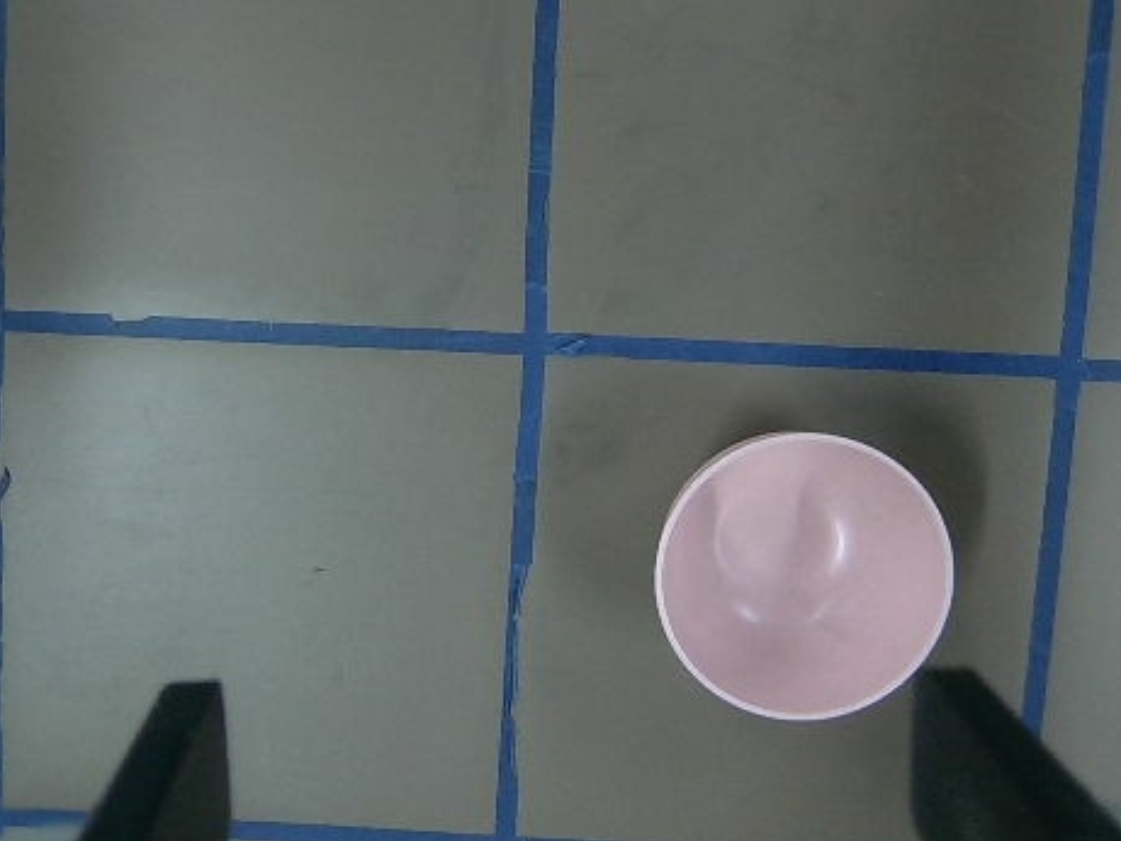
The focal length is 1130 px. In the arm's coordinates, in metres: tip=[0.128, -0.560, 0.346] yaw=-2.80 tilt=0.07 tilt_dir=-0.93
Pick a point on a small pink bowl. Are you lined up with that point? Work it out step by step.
Small pink bowl: at (801, 572)
Spot straight below the gripper: (530, 393)
Gap right in the image: about 0.121 m
Gap up in the image: about -0.084 m
Image right, in the arm's axes = (cos(yaw), sin(yaw)) = (cos(-2.80), sin(-2.80)) = (-0.942, -0.335)
Image up, in the arm's axes = (-sin(yaw), cos(yaw)) = (0.335, -0.942)
Move = gap right * image right + gap up * image up = 0.121 * (-0.942, -0.335) + (-0.084) * (0.335, -0.942) = (-0.142, 0.039) m
Target = tip + move = (0.128, -0.560) + (-0.142, 0.039) = (-0.014, -0.521) m
Distance to move = sqrt((-0.142)^2 + 0.039^2) = 0.147 m
Lined up (within 0.02 m)? 0.147 >= 0.02, so no
